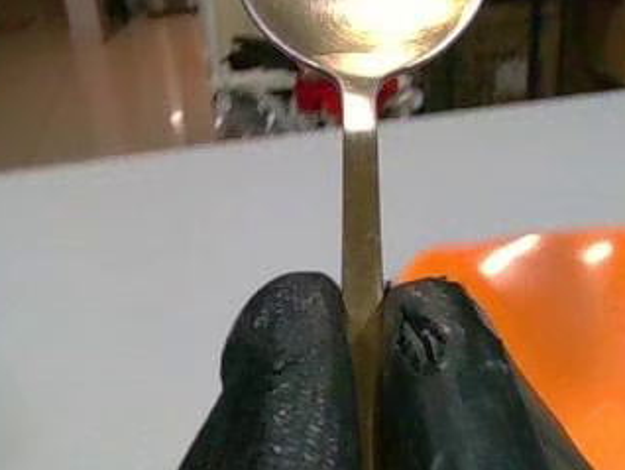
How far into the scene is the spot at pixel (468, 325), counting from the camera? Approximately 8.1 cm.
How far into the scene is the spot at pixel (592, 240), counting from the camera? Approximately 31.2 cm.
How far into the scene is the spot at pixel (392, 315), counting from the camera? Approximately 8.7 cm.
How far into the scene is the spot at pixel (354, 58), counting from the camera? Approximately 12.4 cm.
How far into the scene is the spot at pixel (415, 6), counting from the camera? Approximately 12.6 cm.
